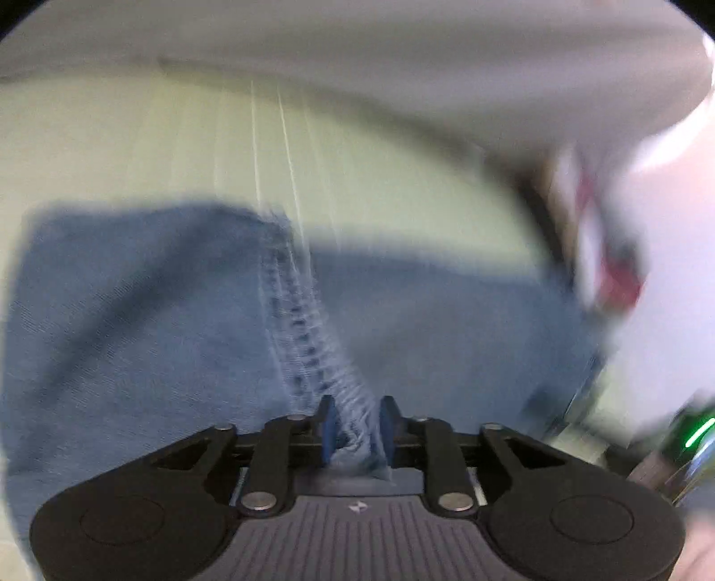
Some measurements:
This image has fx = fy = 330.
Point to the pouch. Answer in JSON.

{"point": null}

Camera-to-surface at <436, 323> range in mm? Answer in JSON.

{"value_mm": 290}

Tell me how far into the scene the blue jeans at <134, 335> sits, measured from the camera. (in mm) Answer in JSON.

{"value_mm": 150}

